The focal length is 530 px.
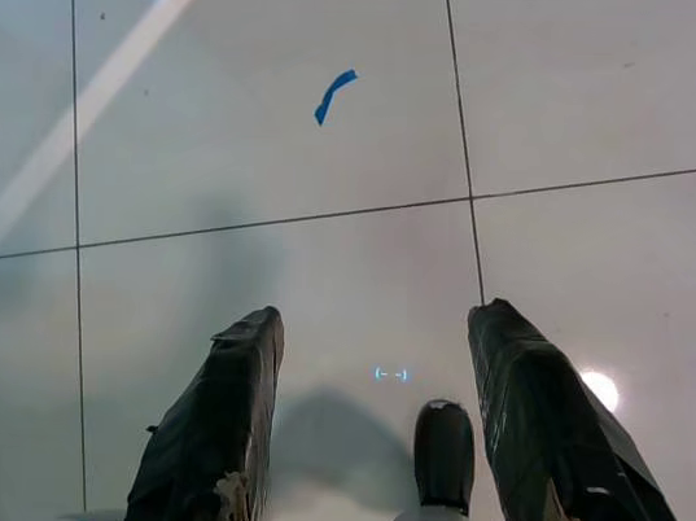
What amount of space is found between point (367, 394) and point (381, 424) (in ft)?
0.125

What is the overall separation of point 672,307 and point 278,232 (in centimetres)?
45.3

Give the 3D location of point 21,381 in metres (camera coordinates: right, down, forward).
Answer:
(-0.486, 0.181, 0.754)

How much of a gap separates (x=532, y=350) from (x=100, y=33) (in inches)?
32.82

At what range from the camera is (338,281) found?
639mm

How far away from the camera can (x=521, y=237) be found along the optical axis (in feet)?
2.005

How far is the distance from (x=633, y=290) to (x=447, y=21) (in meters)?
0.384

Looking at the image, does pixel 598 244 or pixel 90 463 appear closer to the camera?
pixel 598 244

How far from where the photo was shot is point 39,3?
772mm

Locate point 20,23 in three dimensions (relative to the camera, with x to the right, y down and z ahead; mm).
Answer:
(-499, -360, 777)

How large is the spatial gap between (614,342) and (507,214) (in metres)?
0.182

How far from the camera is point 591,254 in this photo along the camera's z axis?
598mm

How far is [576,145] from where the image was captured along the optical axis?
612 mm

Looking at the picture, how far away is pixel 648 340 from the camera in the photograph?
0.580 metres

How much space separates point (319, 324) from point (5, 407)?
1.708ft

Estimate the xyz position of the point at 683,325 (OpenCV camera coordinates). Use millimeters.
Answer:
(360, 71, 576)

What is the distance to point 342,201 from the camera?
2.124ft

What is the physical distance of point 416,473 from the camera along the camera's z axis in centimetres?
59.5

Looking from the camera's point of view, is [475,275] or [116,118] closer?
[475,275]

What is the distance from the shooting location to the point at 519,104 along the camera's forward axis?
0.626 metres
